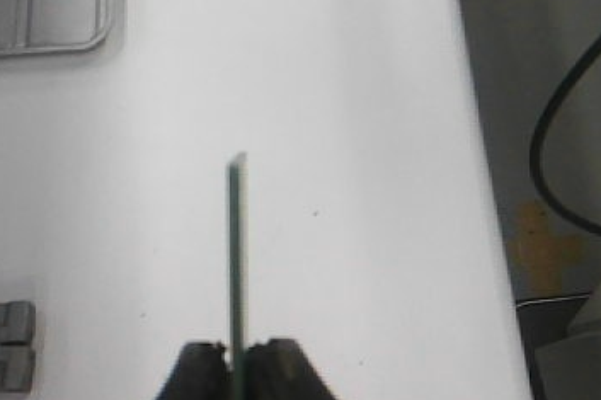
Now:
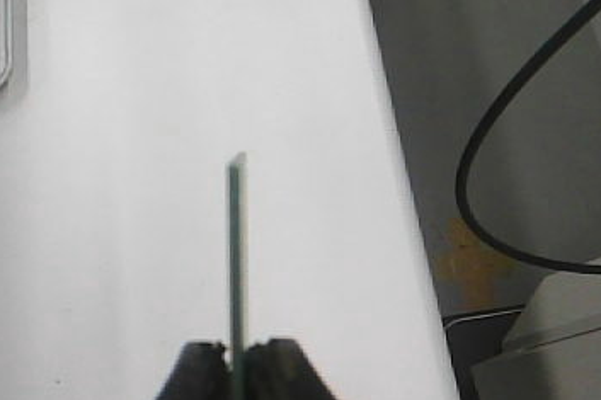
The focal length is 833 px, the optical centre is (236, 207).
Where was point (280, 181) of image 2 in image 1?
[358, 140]
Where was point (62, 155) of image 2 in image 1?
[153, 109]
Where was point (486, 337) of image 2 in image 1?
[552, 321]
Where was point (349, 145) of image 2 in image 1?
[427, 108]
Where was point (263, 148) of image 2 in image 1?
[343, 109]
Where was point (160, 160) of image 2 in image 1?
[245, 117]
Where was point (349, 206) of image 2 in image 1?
[425, 166]
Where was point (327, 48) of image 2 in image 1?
[410, 15]
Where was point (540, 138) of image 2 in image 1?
out of view
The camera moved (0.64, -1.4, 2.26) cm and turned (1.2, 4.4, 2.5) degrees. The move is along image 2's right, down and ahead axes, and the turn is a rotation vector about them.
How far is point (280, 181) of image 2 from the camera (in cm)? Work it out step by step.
Match in image 1: (358, 140)
Lens distortion: small
Corrected for the turn = (358, 140) rotated by (-1.2, -4.4, -2.5) degrees = (291, 154)
Shift in y = 154 - 181 = -27 px
Pixels from centre = 154 - 207 = -53 px
Depth = (focal length * move down - pixels from centre * move ahead) / shift = (833 * (-1.4) - (-53) * 2.26) / (-27) = (-1166.2 - (-119.78)) / (-27) = -1046.42 / (-27) = 38.8 cm
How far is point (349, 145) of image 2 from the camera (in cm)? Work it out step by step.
Match in image 1: (427, 108)
Lens distortion: small
Corrected for the turn = (427, 108) rotated by (-1.2, -4.4, -2.5) degrees = (356, 120)
Shift in y = 120 - 145 = -25 px
Pixels from centre = 120 - 207 = -87 px
Depth = (focal length * move down - pixels from centre * move ahead) / shift = (833 * (-1.4) - (-87) * 2.26) / (-25) = (-1166.2 - (-196.62)) / (-25) = -969.58 / (-25) = 38.8 cm
